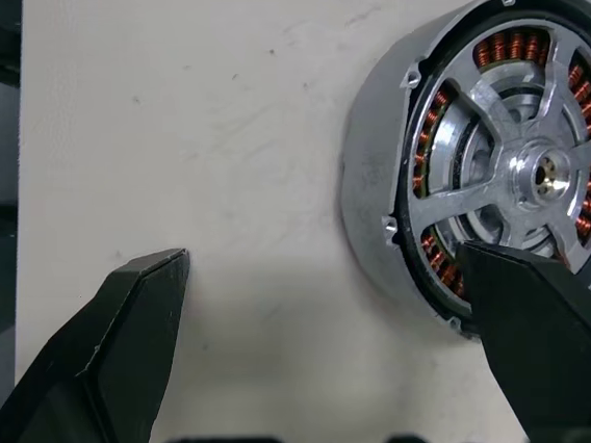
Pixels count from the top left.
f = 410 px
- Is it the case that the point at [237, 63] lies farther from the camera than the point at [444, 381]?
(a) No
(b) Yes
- a
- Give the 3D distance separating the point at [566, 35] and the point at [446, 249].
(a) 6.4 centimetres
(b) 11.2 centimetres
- a
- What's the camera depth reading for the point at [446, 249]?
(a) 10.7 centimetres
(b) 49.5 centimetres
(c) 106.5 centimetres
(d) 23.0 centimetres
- a
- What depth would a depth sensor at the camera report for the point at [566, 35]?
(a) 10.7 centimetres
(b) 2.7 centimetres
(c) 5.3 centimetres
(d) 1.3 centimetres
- a
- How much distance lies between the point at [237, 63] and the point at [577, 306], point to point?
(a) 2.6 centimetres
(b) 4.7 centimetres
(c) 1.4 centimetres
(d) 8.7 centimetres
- d
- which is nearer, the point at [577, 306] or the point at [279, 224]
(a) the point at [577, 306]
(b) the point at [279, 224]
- a
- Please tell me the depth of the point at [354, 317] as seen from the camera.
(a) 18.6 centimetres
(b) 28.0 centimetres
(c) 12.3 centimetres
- c
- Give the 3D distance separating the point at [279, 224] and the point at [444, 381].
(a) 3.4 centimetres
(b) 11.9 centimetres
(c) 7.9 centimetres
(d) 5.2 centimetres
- c
